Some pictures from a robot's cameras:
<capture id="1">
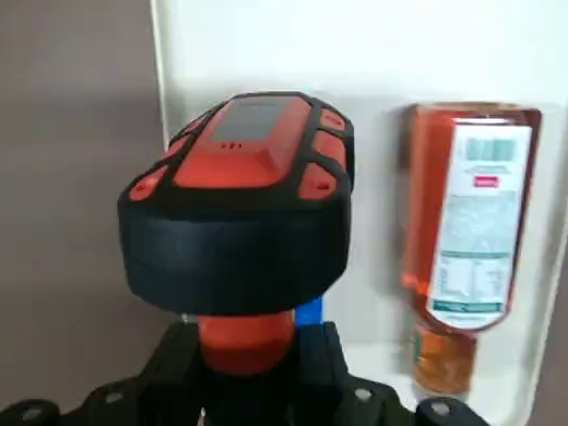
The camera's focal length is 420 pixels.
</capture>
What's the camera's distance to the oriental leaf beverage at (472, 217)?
9.1 inches
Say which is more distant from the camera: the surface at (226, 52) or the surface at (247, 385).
The surface at (226, 52)
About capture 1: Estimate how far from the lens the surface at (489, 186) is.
8.8 inches
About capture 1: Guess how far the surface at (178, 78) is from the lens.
10.9 inches
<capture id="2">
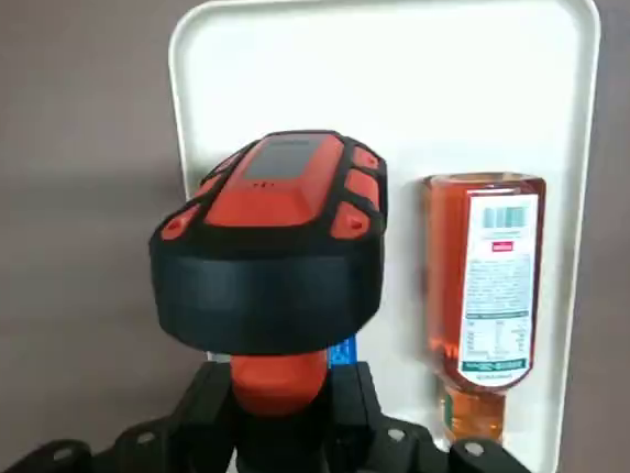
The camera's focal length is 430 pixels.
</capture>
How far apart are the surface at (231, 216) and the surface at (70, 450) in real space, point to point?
2.5 inches
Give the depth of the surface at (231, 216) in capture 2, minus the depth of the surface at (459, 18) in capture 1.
-6.1 inches
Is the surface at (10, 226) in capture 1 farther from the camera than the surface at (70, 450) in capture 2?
Yes
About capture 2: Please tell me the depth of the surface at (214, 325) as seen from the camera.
3.4 inches
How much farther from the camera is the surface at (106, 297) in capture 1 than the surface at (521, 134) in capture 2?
2.0 inches
